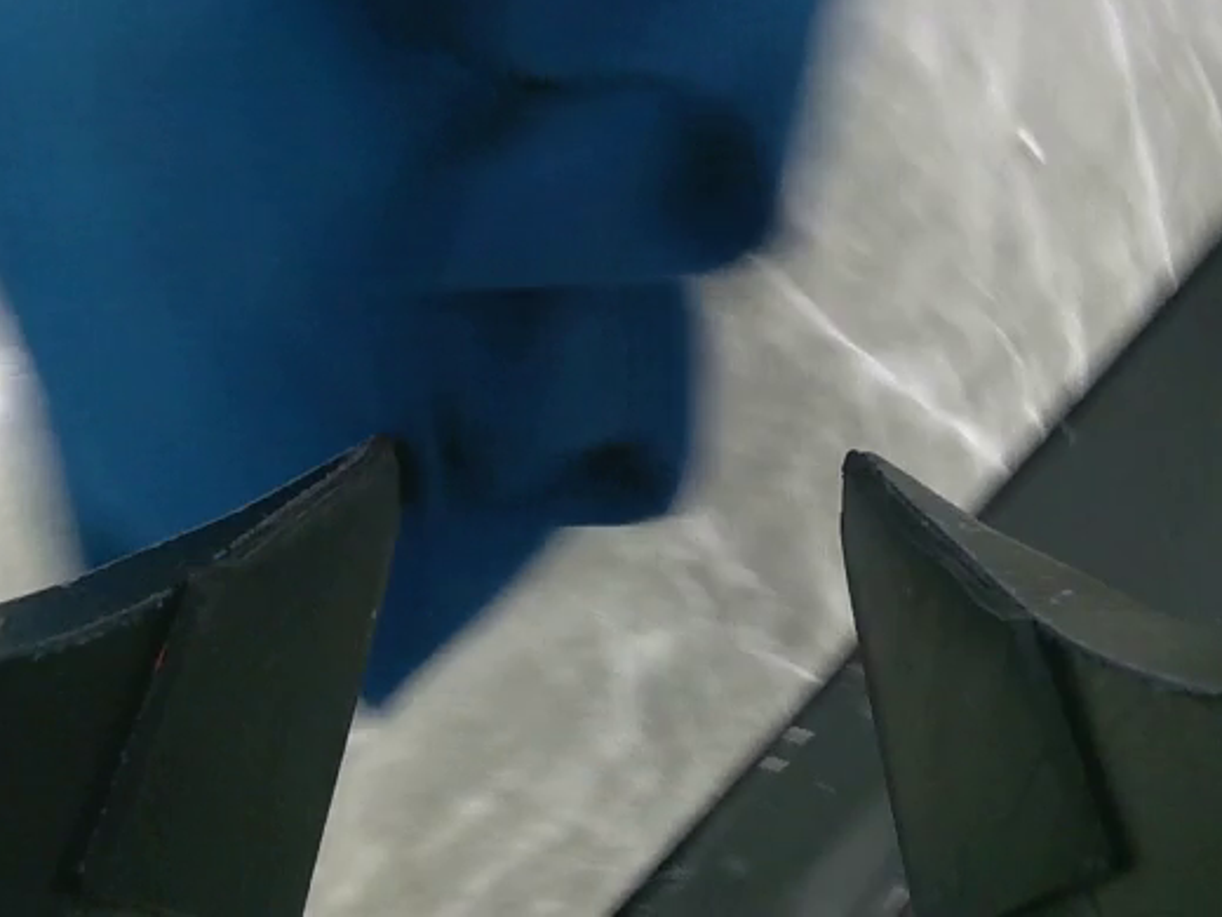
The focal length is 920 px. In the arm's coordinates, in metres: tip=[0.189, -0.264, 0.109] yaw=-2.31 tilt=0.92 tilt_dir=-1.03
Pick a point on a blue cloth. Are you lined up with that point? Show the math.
Blue cloth: at (379, 99)
Where the gripper would land if lowered vertically: (505, 422)
Error right in the picture ≈ -0.032 m
Error up in the picture ≈ 0.079 m
Picture right, in the arm's axes = (cos(yaw), sin(yaw)) = (cos(-2.31), sin(-2.31)) = (-0.674, -0.739)
Picture up, in the arm's axes = (-sin(yaw), cos(yaw)) = (0.739, -0.674)
Move = error right · picture right + error up · picture up = -0.032 · (-0.674, -0.739) + 0.079 · (0.739, -0.674) = (0.080, -0.030) m
New position = tip + move = (0.189, -0.264) + (0.080, -0.030) = (0.269, -0.294) m
Distance to move = √(0.080² + (-0.030)²) = 0.085 m
Lined up (within 0.02 m)? 0.085 ≥ 0.02, so no
